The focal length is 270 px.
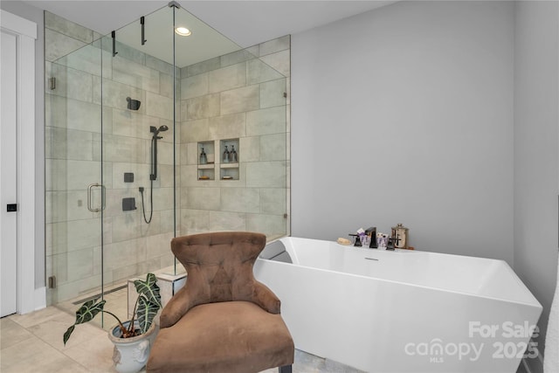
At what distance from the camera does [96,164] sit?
2318 millimetres

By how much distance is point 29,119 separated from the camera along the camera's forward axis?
2443 millimetres

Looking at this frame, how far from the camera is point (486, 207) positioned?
85.9 inches

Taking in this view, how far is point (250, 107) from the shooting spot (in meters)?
2.70

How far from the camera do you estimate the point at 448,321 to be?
1408 millimetres

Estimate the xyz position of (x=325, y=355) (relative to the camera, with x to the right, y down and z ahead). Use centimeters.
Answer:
(29, 109, 176)

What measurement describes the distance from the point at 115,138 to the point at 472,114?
2.84 m

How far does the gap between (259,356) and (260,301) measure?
1.24ft

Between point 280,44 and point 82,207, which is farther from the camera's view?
point 280,44

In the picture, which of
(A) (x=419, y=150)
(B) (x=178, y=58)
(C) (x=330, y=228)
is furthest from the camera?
(C) (x=330, y=228)

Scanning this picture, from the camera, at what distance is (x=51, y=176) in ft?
8.54

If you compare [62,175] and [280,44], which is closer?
[62,175]

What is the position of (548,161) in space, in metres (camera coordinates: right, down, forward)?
(1.47, -0.14, 1.50)

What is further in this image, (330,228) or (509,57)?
(330,228)

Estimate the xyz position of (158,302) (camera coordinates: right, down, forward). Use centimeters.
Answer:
(-77, 74, 174)

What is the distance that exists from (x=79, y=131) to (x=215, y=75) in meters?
1.33

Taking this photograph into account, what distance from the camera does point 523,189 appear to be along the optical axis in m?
1.87

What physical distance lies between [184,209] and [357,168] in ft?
5.40

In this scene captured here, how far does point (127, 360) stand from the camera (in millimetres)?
1664

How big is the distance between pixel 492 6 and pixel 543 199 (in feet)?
5.20

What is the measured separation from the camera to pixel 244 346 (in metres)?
1.30

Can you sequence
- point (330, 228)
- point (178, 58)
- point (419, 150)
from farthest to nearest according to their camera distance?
point (330, 228) > point (419, 150) > point (178, 58)

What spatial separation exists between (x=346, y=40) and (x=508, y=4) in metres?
1.26
